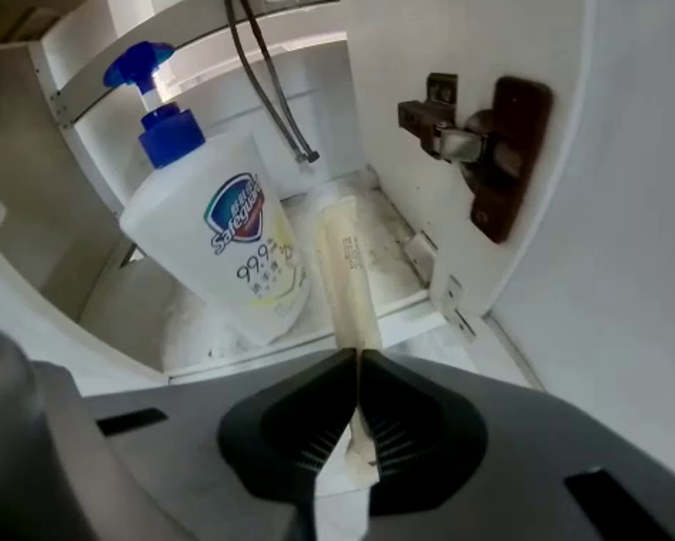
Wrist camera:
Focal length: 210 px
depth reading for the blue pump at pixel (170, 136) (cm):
7.8
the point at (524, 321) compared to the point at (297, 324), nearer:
point at (524, 321)
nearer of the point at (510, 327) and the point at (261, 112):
point at (510, 327)
